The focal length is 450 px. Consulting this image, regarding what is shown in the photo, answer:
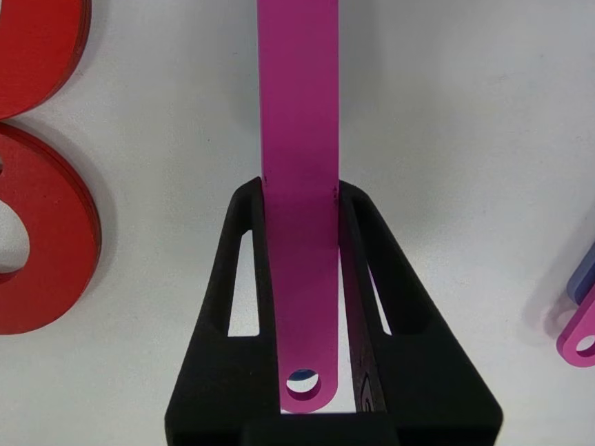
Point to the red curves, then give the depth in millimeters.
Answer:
(32, 224), 130 millimeters

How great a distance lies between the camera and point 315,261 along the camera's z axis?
125 millimetres

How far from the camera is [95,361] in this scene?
15.9cm

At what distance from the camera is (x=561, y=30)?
133mm

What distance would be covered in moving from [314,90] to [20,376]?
0.148 metres

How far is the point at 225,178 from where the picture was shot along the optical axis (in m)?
0.139

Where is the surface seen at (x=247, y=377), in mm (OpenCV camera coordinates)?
(-8, 25, 72)

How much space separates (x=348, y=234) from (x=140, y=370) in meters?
0.105

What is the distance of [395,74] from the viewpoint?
0.436ft

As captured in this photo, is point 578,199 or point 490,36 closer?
point 490,36

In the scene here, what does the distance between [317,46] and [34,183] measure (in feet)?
0.295

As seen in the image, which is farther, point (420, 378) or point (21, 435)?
point (21, 435)

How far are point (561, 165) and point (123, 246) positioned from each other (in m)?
0.146

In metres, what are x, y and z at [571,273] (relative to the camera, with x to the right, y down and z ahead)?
(0.098, 0.018, 0.166)

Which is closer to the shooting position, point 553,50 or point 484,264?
point 553,50

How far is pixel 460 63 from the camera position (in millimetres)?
134

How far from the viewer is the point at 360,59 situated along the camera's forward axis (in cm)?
13.0

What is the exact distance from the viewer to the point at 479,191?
0.493 ft

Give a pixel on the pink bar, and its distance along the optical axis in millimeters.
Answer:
(298, 107), 111 millimeters
